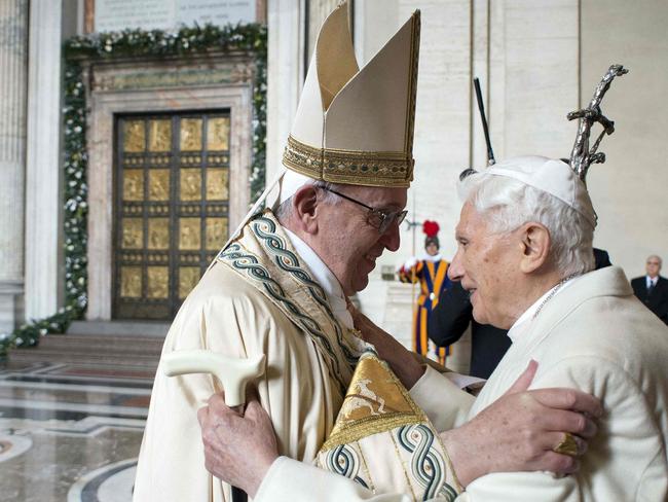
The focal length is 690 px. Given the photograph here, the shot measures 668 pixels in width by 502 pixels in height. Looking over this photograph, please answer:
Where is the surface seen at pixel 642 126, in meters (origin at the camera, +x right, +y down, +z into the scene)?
(3.87, -1.57, 8.62)

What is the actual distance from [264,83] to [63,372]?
4572 millimetres

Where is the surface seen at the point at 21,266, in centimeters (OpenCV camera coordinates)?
(-453, 23, 995)

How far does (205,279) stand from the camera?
5.64ft

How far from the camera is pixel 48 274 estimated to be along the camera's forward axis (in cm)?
995

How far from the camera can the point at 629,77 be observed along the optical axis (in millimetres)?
8664

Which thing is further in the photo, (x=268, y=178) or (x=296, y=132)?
(x=268, y=178)

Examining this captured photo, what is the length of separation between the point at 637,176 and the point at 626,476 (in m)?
8.11

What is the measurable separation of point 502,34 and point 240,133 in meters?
3.81

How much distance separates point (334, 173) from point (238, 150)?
8333mm

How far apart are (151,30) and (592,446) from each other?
9.87m

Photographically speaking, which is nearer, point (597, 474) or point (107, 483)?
point (597, 474)

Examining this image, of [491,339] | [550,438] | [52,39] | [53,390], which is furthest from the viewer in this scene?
[52,39]

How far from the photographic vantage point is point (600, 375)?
125 centimetres

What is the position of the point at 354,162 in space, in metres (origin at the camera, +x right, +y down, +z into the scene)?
(0.05, -0.23, 1.79)

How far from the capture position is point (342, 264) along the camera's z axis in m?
1.83

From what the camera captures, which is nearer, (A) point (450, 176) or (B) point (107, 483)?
(B) point (107, 483)

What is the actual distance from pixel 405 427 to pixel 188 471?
0.50 meters

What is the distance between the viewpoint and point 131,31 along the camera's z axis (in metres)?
9.95

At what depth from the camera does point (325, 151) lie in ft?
5.85

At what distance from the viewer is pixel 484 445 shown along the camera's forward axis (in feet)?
4.26

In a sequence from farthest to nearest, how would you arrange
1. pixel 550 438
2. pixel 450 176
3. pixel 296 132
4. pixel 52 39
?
pixel 52 39 > pixel 450 176 > pixel 296 132 > pixel 550 438

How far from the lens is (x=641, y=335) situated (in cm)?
135
